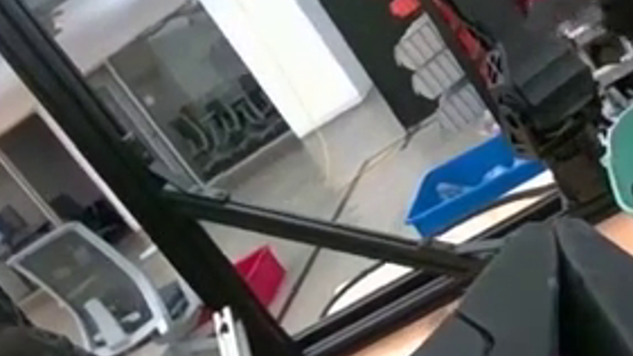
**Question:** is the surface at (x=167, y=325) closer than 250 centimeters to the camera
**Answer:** No.

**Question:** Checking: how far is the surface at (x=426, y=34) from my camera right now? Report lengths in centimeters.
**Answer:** 268.6 centimeters.

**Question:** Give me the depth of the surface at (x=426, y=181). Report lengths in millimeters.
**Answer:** 2745 millimeters.

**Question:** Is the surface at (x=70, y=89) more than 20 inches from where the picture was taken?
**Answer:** Yes.

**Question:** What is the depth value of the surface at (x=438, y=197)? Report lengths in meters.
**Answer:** 2.630 meters.

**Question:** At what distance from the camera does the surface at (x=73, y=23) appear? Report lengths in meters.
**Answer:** 5.407 meters.

